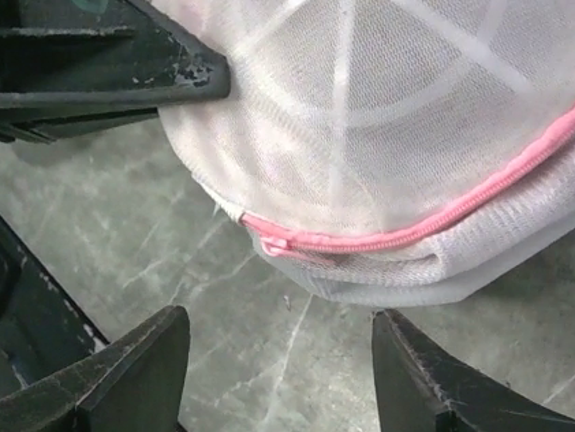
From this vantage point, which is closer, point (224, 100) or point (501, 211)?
point (501, 211)

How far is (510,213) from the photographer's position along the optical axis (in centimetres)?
16.9

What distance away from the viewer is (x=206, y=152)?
0.203 meters

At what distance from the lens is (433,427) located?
0.246ft

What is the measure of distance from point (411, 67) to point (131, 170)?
0.244 meters

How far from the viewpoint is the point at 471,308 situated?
0.761 ft

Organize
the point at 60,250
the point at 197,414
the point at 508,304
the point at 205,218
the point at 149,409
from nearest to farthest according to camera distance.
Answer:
the point at 149,409, the point at 508,304, the point at 197,414, the point at 205,218, the point at 60,250

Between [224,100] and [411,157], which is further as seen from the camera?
[224,100]

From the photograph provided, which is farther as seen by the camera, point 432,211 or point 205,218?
point 205,218

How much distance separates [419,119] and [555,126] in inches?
1.47

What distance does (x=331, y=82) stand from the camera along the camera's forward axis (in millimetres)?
182

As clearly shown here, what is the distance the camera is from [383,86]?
0.578 ft

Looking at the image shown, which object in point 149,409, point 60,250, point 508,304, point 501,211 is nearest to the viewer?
point 149,409

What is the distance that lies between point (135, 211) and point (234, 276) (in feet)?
0.305

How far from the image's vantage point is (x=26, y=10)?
0.661 feet

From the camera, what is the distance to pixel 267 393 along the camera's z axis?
28.0 cm

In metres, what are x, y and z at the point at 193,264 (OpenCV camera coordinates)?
(-0.052, 0.027, 0.327)

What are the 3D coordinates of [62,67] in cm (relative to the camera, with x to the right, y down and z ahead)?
(-7.5, -4.9, 20.0)

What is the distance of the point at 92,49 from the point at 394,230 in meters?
0.115

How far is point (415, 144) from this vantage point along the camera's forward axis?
7.01 inches

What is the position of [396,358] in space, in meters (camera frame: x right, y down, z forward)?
(0.019, 0.025, 0.104)

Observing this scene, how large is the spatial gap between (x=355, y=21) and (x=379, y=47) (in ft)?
0.034

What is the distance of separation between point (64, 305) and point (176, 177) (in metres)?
0.120
